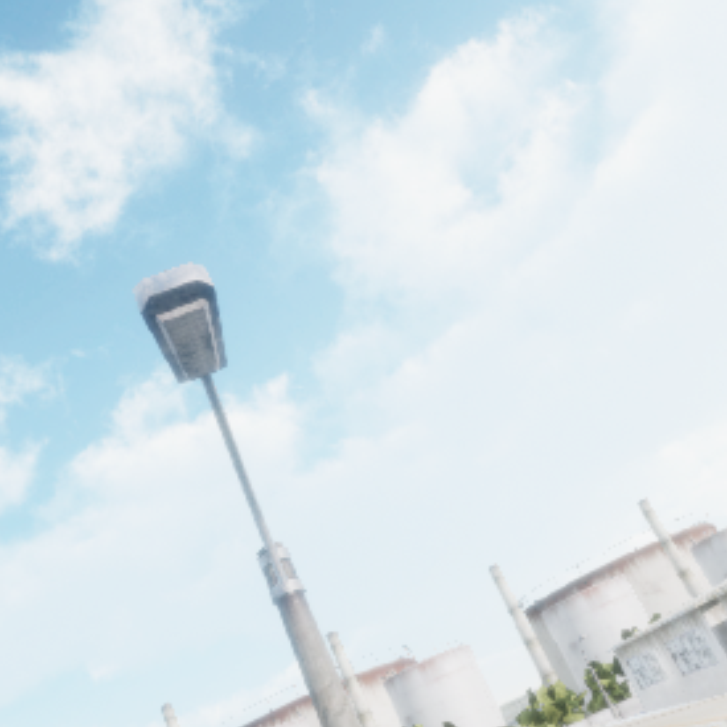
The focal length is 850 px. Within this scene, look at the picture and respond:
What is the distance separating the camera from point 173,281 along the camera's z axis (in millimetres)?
5299

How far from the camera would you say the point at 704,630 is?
47.0 m

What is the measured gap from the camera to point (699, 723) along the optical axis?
14.0 meters

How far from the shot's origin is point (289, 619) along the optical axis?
6608 mm
